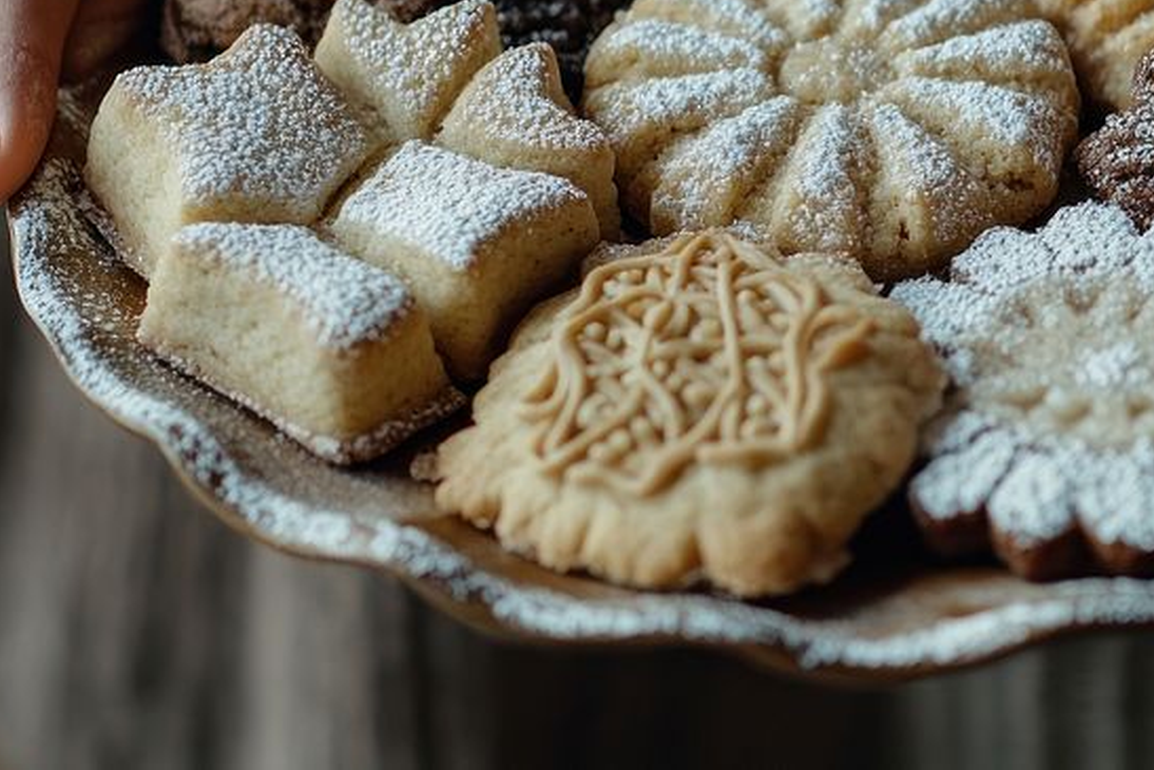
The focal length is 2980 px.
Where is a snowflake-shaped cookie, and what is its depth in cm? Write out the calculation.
Position in the image: (349, 214)
Endpoints: (125, 252), (610, 163)
Apparent size = sqrt((610 - 125)^2 + (252 - 163)^2) = 493 px
Actual size ≈ 8.1 cm
Distance from the camera = focal length * actual size / apparent size = 2980 * 8.1 / 493 = 49.0 cm
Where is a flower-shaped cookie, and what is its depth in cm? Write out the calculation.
Position in the image: (697, 420)
Endpoints: (439, 475), (937, 366)
Apparent size = sqrt((937 - 439)^2 + (475 - 366)^2) = 510 px
Actual size ≈ 7.8 cm
Distance from the camera = focal length * actual size / apparent size = 2980 * 7.8 / 510 = 45.6 cm
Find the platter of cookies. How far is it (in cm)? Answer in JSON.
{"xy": [857, 138], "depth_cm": 51.8}
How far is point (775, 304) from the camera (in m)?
0.472
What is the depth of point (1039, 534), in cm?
44.1
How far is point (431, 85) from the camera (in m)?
0.514
